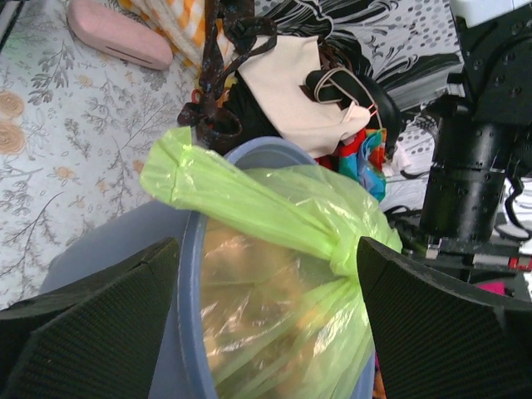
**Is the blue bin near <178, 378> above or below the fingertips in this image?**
below

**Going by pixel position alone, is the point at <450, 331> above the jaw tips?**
no

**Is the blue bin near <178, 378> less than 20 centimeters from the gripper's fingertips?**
yes

